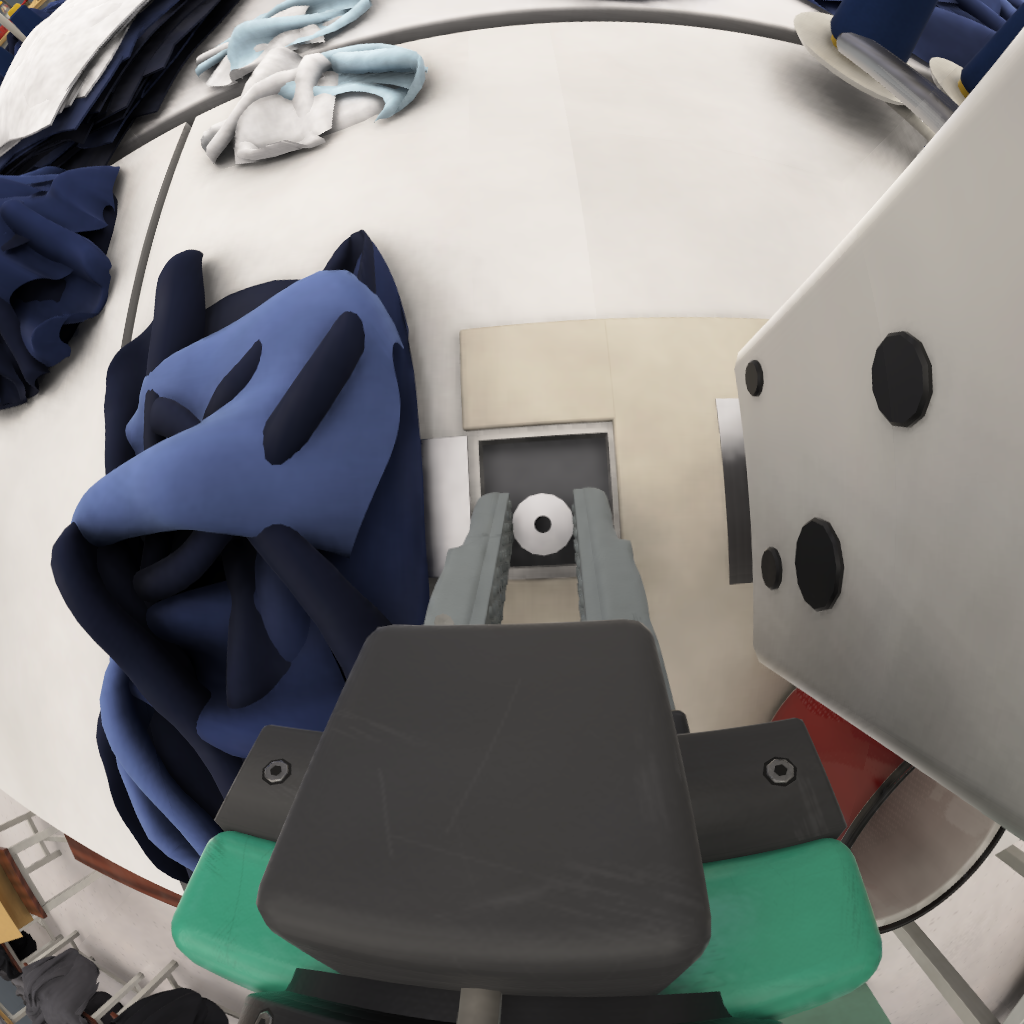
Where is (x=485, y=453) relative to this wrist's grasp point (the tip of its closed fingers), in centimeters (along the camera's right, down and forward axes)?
(-2.1, -2.4, 3.0)

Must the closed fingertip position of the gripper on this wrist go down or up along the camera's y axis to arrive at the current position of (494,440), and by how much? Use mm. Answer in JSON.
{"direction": "up", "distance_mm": 28}

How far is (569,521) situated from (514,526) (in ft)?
0.061

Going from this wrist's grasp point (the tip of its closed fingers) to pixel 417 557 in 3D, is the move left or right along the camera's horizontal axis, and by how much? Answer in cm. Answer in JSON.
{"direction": "left", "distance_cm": 4.5}

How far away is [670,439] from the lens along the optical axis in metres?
0.178

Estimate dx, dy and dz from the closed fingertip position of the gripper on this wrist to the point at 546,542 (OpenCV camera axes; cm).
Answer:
(0.1, 1.0, -0.4)

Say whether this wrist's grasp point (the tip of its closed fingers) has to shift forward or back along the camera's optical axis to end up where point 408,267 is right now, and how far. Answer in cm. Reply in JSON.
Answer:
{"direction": "forward", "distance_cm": 2.6}

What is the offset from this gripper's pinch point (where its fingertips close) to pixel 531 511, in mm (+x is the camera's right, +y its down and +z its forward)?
(-4, 0, -3)

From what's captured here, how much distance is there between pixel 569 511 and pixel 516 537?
0.020 m

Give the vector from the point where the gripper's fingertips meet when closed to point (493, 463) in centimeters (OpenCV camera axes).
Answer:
(-1.8, -2.0, 2.9)

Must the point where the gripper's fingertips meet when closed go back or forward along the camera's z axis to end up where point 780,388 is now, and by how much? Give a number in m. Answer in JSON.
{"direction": "back", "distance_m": 0.087}

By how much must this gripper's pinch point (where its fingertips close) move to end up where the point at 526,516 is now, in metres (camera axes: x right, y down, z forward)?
(-0.006, 0.001, -0.003)

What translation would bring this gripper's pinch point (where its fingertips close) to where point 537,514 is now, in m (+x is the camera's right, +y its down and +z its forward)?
(-0.002, 0.001, -0.003)

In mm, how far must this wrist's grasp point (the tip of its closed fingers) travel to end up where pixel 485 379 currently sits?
59

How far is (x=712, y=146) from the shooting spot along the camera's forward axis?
0.182 metres

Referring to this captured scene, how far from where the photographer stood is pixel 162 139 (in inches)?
8.80

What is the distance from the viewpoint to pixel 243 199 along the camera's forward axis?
208 millimetres

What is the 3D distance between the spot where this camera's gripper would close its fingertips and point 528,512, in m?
0.006

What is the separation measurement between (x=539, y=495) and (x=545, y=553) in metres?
0.020

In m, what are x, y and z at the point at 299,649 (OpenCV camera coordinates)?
(-0.072, 0.046, 0.150)
